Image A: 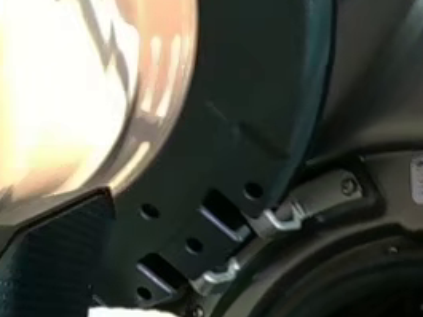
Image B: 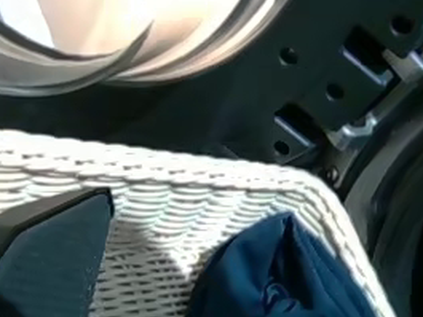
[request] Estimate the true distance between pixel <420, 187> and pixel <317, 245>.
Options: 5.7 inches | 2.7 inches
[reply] 2.7 inches
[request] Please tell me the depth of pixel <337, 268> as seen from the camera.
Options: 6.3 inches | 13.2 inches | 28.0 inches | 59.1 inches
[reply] 13.2 inches
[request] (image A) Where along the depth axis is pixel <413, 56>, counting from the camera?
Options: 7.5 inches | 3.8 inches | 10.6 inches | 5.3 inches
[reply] 10.6 inches
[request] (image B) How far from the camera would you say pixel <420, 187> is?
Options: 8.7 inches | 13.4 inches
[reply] 13.4 inches
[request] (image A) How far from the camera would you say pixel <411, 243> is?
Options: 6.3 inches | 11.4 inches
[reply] 11.4 inches
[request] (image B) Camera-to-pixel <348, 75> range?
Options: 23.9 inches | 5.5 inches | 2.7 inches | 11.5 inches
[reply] 11.5 inches
